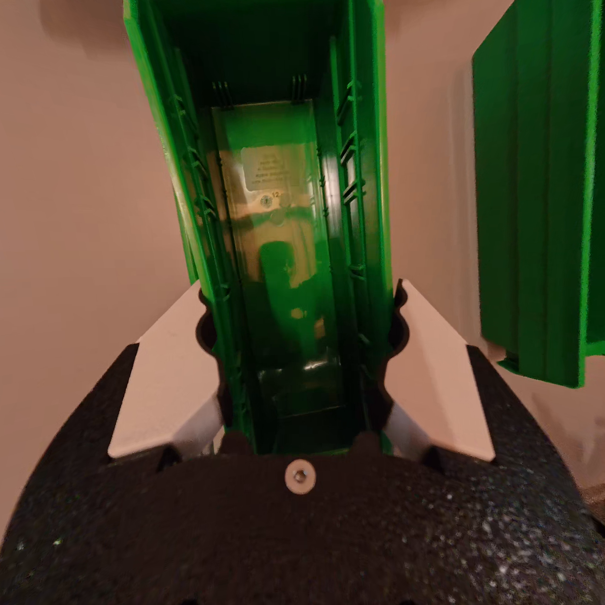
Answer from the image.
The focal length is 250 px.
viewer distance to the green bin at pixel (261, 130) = 0.18 metres
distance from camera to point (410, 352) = 0.08 metres
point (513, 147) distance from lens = 0.20 metres
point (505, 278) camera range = 0.23 metres
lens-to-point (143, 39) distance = 0.10 metres
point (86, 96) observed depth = 0.21 metres
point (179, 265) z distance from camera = 0.24 metres
